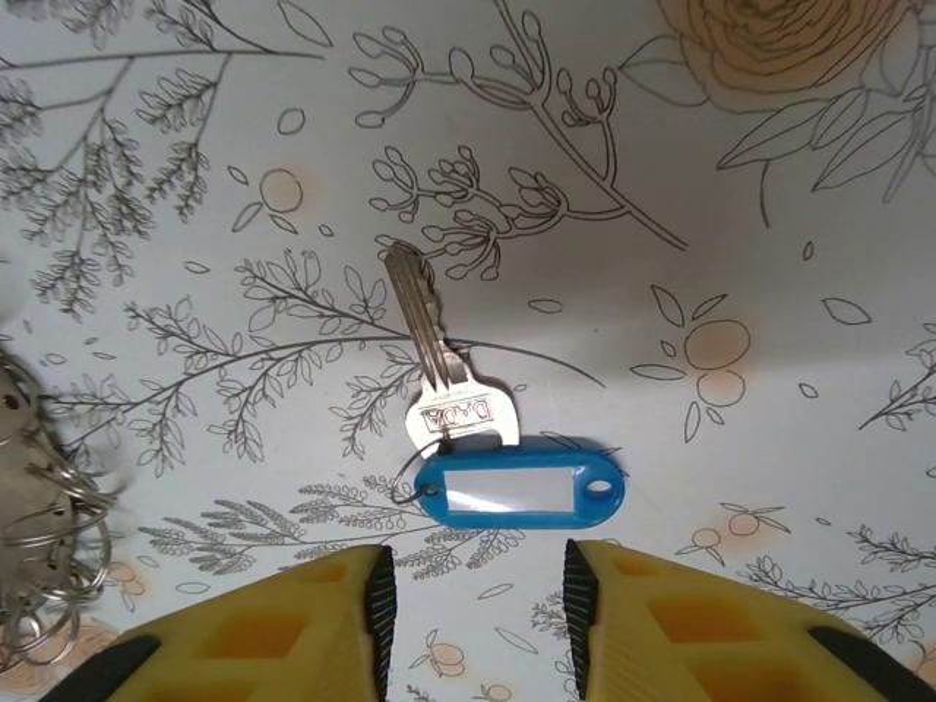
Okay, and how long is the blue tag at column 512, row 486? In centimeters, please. I'd guess 4.9 centimeters.
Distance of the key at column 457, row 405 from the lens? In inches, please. Roughly 5.1 inches.
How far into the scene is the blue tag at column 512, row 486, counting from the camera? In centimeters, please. 13.6 centimeters.
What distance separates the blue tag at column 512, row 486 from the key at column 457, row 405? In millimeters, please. Best guess: 24 millimeters.
